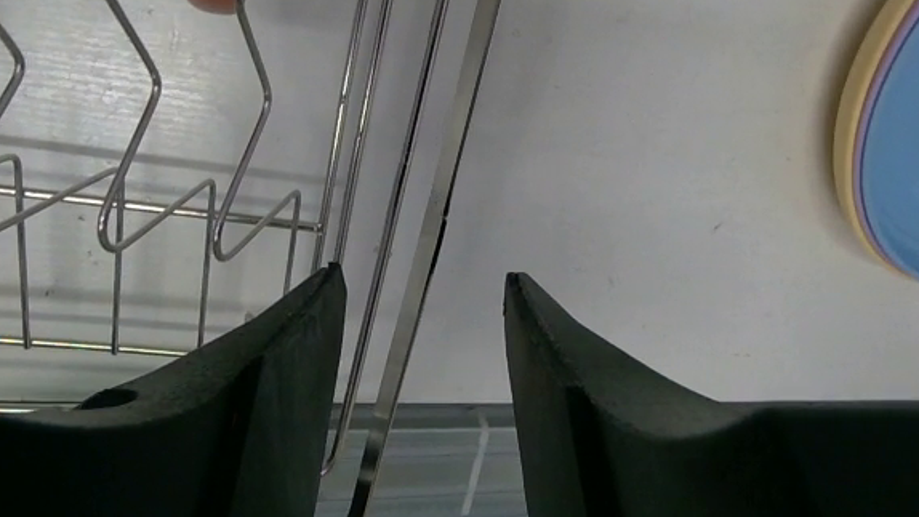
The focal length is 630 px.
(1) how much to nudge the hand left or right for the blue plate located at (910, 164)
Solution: 22.4 centimetres to the right
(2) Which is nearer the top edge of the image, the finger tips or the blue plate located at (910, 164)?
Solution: the blue plate located at (910, 164)
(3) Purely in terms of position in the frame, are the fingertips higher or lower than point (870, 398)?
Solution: higher
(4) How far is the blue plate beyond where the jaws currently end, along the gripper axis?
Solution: 12.5 centimetres
